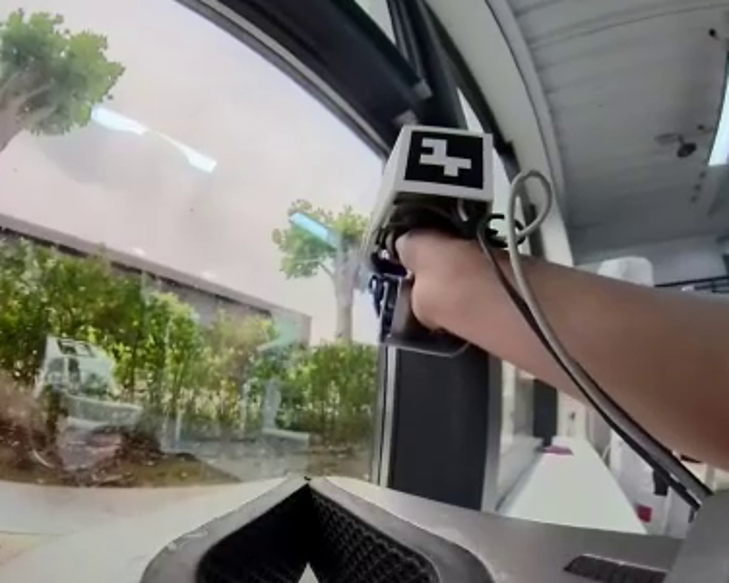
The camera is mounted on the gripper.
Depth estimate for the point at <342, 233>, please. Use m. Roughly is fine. 0.41
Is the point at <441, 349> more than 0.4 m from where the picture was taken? No.
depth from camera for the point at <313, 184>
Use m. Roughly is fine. 0.38
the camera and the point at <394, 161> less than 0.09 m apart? No.
